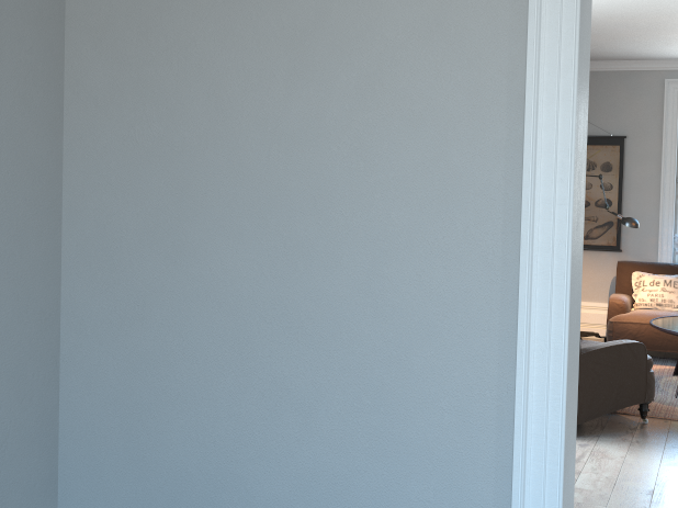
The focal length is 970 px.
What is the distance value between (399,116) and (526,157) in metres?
0.39

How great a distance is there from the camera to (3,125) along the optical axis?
2.94m

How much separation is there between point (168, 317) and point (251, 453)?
1.64 feet

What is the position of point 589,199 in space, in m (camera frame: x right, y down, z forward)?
(2.48, -0.54, 9.58)

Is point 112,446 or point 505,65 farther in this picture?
point 112,446

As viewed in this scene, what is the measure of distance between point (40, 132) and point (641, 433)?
431 cm

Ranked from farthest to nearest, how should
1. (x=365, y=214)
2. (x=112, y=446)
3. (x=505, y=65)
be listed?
1. (x=112, y=446)
2. (x=365, y=214)
3. (x=505, y=65)

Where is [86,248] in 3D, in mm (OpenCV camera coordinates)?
(-825, -19, 3194)

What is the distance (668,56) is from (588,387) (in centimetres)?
432

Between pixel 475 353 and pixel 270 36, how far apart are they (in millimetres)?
1114

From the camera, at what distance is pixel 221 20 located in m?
2.96

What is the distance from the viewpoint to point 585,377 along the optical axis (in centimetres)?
590

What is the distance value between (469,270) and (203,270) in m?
0.85

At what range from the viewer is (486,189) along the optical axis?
2.68 metres

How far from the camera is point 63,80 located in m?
3.18

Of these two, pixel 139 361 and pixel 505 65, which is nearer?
pixel 505 65

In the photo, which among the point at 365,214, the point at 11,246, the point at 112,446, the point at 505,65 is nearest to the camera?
the point at 505,65

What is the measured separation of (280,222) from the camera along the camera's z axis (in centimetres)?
293

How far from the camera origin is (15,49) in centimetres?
297

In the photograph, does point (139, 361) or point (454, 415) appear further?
point (139, 361)

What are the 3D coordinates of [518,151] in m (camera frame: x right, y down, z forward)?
(0.49, -0.28, 2.64)

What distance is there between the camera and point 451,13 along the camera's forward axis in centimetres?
269

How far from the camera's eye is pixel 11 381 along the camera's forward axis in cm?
304
